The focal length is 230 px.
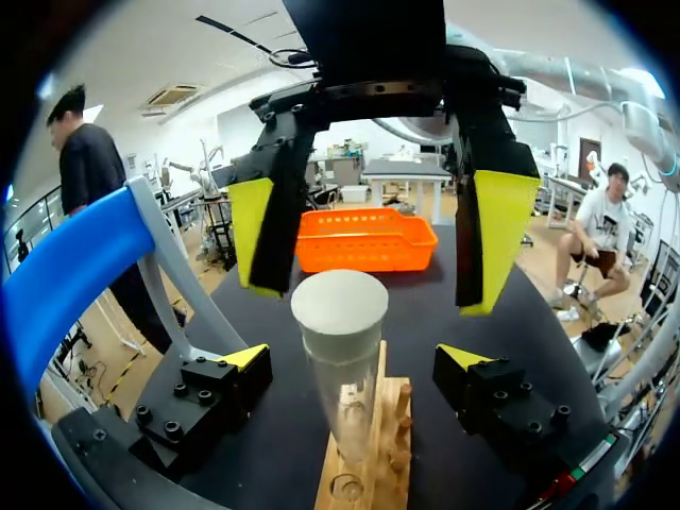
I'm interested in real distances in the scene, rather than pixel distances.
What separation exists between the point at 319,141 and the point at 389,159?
109.65 inches

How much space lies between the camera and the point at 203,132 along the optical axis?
4.265m

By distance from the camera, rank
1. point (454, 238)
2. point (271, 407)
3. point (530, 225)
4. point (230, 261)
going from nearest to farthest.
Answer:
1. point (271, 407)
2. point (454, 238)
3. point (230, 261)
4. point (530, 225)

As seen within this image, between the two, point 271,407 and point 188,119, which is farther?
point 188,119

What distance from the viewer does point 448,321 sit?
32.0cm

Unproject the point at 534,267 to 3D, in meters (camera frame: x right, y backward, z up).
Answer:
(1.802, -1.673, -0.014)

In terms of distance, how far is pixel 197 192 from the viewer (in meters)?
2.582

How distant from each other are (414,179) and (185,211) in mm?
4511

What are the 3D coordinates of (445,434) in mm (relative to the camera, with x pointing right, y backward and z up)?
(101, -176, -180)

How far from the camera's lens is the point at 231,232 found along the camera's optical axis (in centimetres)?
227.1

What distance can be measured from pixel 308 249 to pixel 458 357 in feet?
1.221

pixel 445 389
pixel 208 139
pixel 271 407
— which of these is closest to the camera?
pixel 445 389

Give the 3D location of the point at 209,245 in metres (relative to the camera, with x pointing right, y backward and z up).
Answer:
(-1.756, -2.408, 0.247)

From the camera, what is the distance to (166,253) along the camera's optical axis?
152 millimetres

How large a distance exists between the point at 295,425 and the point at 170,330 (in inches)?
8.32

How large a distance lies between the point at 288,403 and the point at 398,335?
0.585ft

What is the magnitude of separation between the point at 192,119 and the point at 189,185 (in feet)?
6.243

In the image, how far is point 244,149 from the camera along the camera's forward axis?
4802 mm

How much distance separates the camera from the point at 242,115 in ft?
14.123

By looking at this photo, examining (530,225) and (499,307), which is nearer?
(499,307)

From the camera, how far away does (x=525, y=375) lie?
0.209 metres

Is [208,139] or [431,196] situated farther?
[208,139]

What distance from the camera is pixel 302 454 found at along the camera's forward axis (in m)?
0.170
